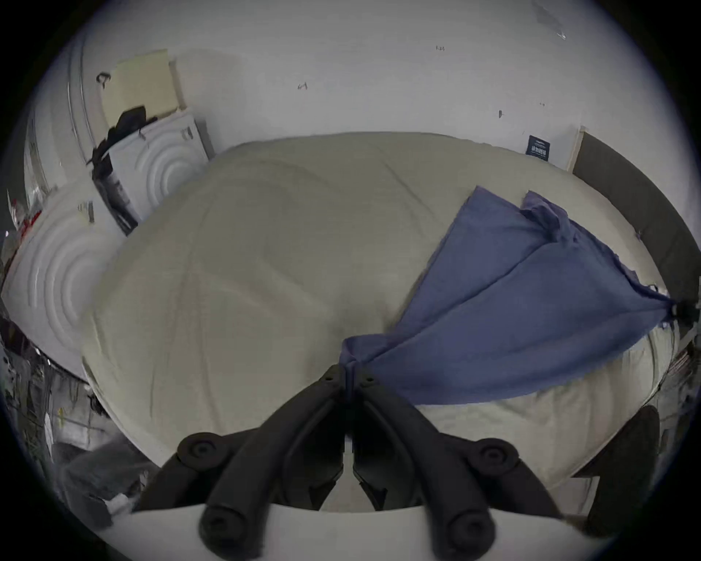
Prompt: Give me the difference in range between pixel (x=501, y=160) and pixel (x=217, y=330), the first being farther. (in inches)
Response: 13.0

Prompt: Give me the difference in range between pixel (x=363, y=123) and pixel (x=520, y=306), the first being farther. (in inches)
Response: 24.6

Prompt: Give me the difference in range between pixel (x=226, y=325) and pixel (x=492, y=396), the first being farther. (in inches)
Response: 2.7

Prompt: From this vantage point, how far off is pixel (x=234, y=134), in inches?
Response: 33.4

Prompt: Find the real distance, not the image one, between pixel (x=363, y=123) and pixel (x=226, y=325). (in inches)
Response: 40.5

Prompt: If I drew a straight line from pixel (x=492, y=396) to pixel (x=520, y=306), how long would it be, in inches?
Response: 4.2

